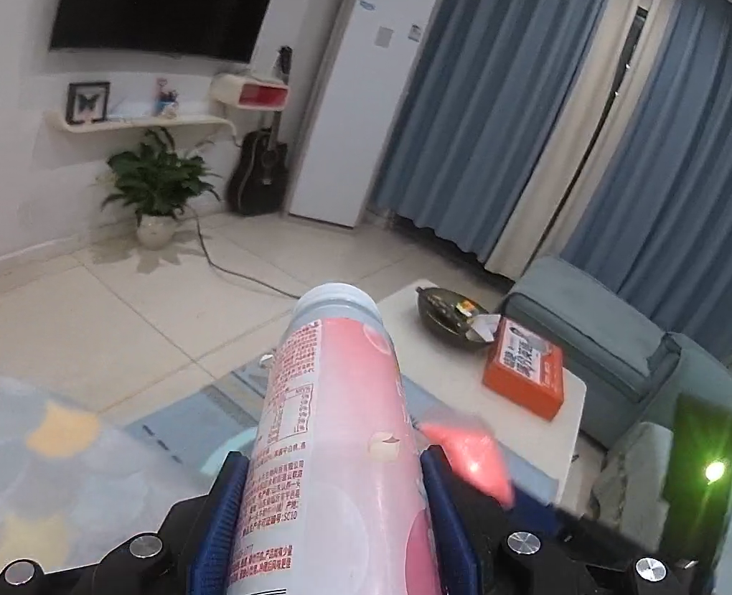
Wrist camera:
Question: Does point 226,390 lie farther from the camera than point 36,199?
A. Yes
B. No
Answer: B

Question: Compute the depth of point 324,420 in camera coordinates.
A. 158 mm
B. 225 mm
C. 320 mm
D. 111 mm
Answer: D

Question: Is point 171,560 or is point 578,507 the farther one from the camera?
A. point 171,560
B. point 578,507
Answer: B

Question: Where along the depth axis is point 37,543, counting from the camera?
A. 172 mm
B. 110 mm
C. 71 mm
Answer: A

